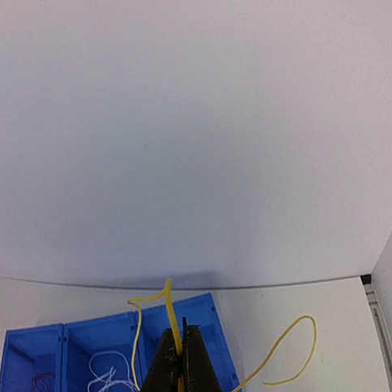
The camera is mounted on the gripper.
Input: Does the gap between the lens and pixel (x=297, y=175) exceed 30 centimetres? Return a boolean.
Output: True
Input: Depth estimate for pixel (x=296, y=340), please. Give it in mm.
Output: Around 511 millimetres
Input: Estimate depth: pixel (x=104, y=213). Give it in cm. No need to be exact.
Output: Around 52 centimetres
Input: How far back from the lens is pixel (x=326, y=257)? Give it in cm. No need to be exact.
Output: Around 57 centimetres
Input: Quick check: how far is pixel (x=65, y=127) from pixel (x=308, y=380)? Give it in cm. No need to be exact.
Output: Around 64 centimetres
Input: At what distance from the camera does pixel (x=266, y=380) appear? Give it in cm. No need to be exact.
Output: Around 45 centimetres
